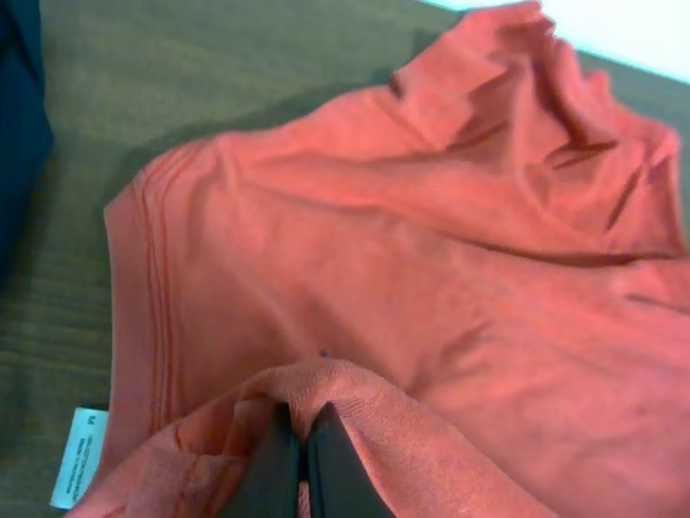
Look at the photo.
Query: For this image, determine the depth of the surface at (170,285).
A: 30.6in B: 7.5in C: 15.1in
Result: B: 7.5in
Query: For this image, determine the depth of the surface at (564,307).
A: 9.9in B: 36.0in C: 5.2in D: 18.9in
Result: A: 9.9in
Query: For this image, determine the depth of the surface at (35,117).
A: 32.2in B: 19.6in C: 7.3in D: 11.9in
Result: C: 7.3in
Query: For this image, determine the depth of the surface at (335,429).
A: 3.1in B: 1.6in C: 0.4in D: 0.8in
Result: A: 3.1in
Query: For this image, determine the depth of the surface at (414,101).
A: 3.2in B: 1.7in C: 10.4in D: 5.7in
Result: C: 10.4in
Query: For this image, determine the depth of the surface at (515,137).
A: 10.8in B: 6.4in
Result: A: 10.8in
Query: Check: the surface at (450,108) nearer than 30in to camera?
A: Yes B: No
Result: A: Yes
Query: Let me check the distance from the surface at (335,429) to the surface at (414,101).
A: 17.5in B: 8.8in
Result: B: 8.8in
